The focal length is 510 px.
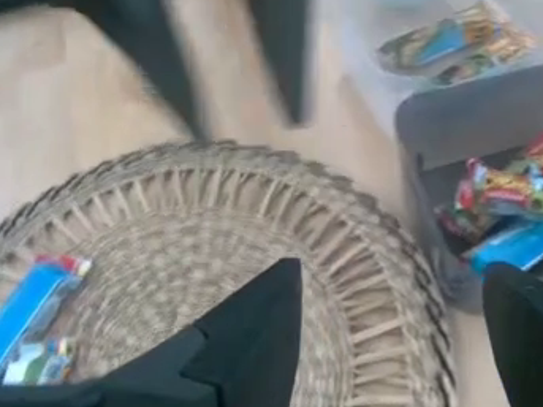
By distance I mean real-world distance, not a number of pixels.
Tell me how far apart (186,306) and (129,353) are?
47mm

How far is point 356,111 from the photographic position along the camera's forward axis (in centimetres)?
45.0

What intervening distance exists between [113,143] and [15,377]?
0.208 metres

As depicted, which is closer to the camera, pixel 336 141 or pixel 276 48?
pixel 276 48

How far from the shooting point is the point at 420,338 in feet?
1.077

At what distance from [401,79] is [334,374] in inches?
10.66

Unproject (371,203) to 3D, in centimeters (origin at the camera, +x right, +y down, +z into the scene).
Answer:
(7.8, 0.0, 39.0)

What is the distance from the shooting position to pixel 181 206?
419 millimetres

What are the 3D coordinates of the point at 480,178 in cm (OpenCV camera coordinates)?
(14.4, -1.8, 33.8)

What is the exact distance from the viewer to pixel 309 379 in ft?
1.072

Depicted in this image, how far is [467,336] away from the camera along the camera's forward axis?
327mm

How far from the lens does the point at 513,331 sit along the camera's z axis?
85mm

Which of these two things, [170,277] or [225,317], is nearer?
[225,317]

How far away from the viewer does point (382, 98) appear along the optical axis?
45.2 centimetres

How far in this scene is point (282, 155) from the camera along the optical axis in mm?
430

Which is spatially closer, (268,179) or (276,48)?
(276,48)

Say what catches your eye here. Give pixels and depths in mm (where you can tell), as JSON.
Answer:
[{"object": "clear tub", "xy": [445, 40]}, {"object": "grey bin", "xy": [542, 200], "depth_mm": 324}]

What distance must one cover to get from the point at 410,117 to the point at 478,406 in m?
0.192
